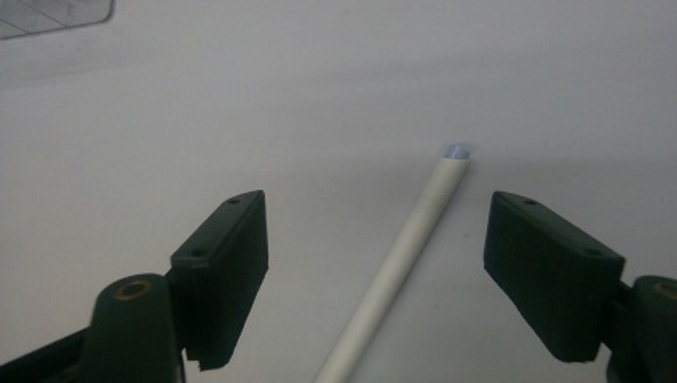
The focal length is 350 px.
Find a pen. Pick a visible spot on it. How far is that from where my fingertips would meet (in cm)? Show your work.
Where the fingertips would meet: pixel (365, 218), depth ~ 11.2 cm
Pen: pixel (399, 257), depth ~ 16.1 cm
Ahead = object depth - fingertip depth = 16.1 - 11.2 = 4.9 cm
Right of the fingertips ~ 2.0 cm
Down from the fingertips ~ 2.2 cm
Total distance = sqrt(ahead**2 + right**2 + down**2) = sqrt(4.9**2 + 2.0**2 + 2.2**2) = 5.7 cm
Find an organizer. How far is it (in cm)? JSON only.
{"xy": [50, 18], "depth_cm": 25.6}
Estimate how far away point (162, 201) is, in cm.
21.3
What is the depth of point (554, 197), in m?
0.15
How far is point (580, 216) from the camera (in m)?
0.15
